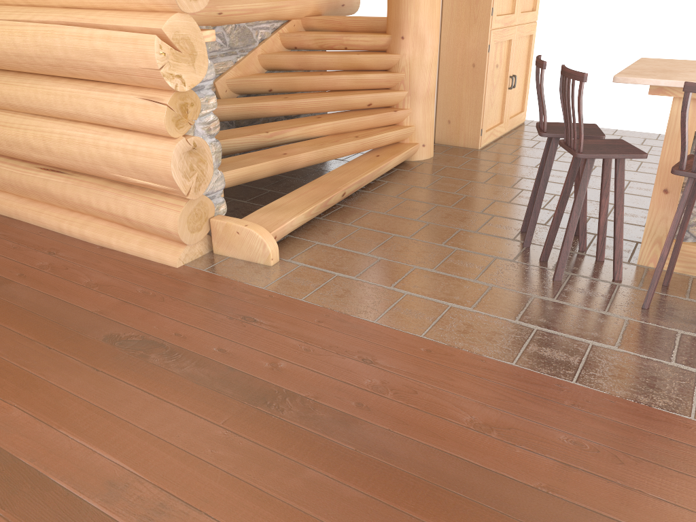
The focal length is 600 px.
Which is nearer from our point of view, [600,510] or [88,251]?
[600,510]

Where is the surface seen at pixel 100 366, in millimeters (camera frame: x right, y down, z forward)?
(-1267, 542, 3092)

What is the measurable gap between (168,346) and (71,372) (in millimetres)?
493

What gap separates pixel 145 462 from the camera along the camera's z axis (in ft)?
8.10

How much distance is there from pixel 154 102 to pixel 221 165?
1044 millimetres

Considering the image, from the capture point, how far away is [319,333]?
3380 millimetres

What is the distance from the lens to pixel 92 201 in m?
4.49

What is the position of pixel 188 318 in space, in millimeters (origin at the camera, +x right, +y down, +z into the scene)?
(-935, 337, 3535)

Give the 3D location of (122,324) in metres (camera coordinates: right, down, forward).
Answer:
(-1.30, 0.37, 3.47)

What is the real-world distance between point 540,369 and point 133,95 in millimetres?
2982

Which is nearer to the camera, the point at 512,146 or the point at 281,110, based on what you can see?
the point at 281,110

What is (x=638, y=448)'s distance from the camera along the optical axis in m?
2.53

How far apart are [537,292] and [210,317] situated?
2.03 metres

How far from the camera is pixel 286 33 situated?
644cm

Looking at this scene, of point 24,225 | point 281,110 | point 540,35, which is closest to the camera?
point 24,225

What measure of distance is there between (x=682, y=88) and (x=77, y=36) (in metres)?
3.75

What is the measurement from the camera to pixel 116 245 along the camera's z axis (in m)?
4.42

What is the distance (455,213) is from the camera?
16.9 feet

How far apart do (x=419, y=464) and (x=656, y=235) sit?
2.61 meters

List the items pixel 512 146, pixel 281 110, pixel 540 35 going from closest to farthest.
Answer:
pixel 281 110, pixel 512 146, pixel 540 35

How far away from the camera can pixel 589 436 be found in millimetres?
2604

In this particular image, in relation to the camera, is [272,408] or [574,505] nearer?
[574,505]

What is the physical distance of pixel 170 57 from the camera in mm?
3643
